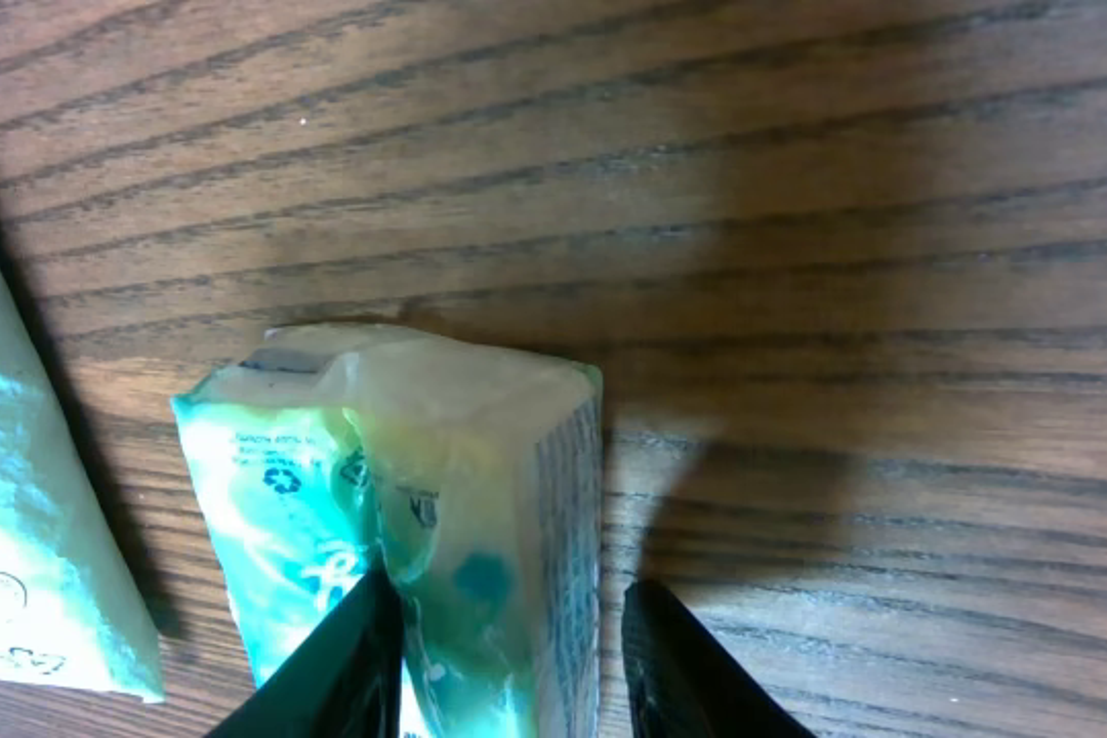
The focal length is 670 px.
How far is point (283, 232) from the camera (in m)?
0.093
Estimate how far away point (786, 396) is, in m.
0.081
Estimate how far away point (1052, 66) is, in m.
0.061
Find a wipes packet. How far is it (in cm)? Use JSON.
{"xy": [390, 443], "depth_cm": 7.3}
